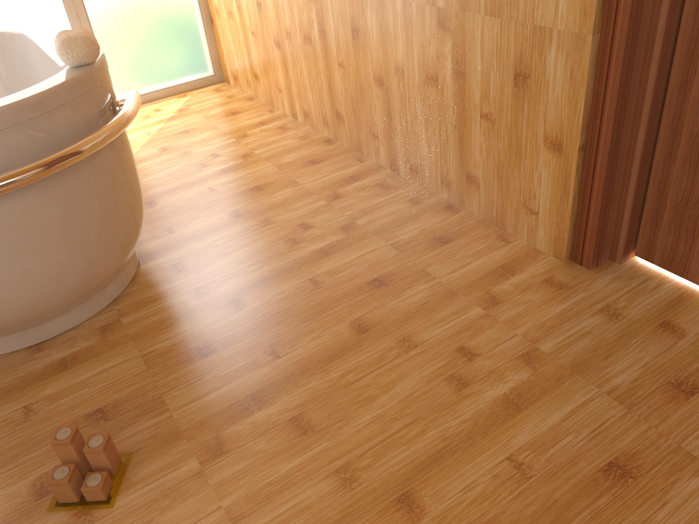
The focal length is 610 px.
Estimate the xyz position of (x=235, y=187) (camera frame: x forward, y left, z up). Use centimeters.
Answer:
(244, 46, 30)

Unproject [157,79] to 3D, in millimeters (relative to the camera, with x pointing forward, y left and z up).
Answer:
(3499, 1111, 1056)

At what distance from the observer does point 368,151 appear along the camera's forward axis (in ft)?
8.30

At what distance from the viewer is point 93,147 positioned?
1439 millimetres

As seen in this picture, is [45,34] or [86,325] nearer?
[86,325]

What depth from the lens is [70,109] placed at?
57.0 inches

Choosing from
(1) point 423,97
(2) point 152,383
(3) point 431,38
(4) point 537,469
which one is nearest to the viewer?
(4) point 537,469

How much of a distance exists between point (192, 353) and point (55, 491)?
481mm

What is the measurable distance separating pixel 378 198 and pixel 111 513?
4.57 ft

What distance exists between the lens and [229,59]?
3460mm

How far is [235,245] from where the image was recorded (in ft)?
6.80

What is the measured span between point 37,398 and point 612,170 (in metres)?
1.60

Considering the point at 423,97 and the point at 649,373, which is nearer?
the point at 649,373

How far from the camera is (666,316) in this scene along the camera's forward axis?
1.57 m

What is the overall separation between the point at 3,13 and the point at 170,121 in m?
0.92

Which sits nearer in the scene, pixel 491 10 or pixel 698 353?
pixel 698 353

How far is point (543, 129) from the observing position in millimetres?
1676

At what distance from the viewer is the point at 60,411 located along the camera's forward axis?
1.50 meters

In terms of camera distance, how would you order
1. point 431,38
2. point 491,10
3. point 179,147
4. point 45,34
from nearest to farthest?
point 491,10 < point 431,38 < point 45,34 < point 179,147

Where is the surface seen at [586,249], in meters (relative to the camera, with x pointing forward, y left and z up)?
(1.74, -0.68, 0.04)

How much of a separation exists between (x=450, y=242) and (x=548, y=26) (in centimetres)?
70

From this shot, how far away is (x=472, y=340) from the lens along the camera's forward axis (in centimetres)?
157

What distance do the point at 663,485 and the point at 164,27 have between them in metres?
3.28
